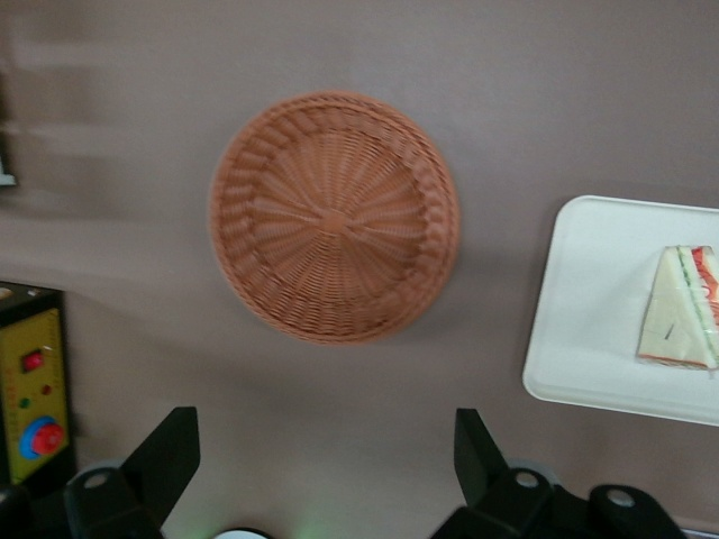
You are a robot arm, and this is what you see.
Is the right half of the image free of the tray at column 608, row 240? no
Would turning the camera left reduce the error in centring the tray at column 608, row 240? no
